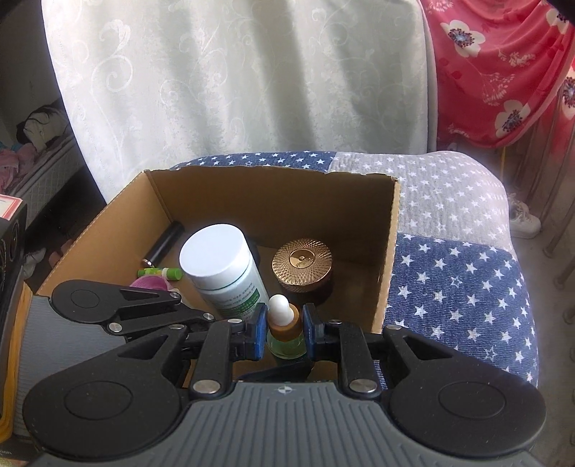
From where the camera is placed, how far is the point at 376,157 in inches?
17.00

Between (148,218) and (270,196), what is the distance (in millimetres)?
186

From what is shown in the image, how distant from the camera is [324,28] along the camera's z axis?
66.7cm

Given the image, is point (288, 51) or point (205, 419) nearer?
point (205, 419)

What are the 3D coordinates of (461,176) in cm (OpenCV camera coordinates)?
(28.8, -11.2, 36.2)

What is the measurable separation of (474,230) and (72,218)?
2.184 meters

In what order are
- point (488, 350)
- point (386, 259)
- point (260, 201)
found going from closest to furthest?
point (386, 259) → point (488, 350) → point (260, 201)

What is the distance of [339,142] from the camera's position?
3.311 ft

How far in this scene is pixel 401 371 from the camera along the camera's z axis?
0.213 feet

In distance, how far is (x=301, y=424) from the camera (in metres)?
0.045

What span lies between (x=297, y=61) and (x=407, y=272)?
0.755 m

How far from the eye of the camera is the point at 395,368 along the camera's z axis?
69 millimetres

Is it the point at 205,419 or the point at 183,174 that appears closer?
the point at 205,419

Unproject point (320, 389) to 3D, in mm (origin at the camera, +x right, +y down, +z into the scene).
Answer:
(8, 33, 55)

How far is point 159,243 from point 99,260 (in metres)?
0.095

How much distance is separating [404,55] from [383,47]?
81 mm

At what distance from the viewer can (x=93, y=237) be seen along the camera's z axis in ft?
0.837

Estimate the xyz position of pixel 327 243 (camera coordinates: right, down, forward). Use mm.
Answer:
(44, -2, 283)

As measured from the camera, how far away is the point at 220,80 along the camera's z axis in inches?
20.80

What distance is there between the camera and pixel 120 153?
415mm

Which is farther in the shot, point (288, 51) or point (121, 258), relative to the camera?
point (288, 51)

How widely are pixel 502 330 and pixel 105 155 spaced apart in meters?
0.614

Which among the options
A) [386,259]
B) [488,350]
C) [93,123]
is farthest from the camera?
[93,123]
